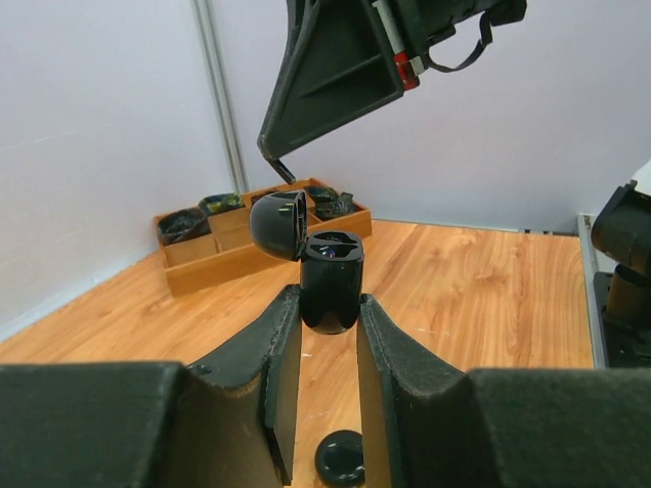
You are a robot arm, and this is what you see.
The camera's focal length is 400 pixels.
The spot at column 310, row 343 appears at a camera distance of 47.5 centimetres.
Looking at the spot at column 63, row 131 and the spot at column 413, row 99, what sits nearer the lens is the spot at column 63, row 131.
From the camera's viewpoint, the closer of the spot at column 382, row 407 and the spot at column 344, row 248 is the spot at column 382, row 407.
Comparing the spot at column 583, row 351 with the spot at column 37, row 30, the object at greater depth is the spot at column 37, row 30.
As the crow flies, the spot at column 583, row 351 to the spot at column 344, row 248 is 39.9 centimetres.
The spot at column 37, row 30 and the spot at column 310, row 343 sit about 59.2 centimetres from each other.
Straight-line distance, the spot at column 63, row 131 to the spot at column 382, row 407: 72.6 centimetres.
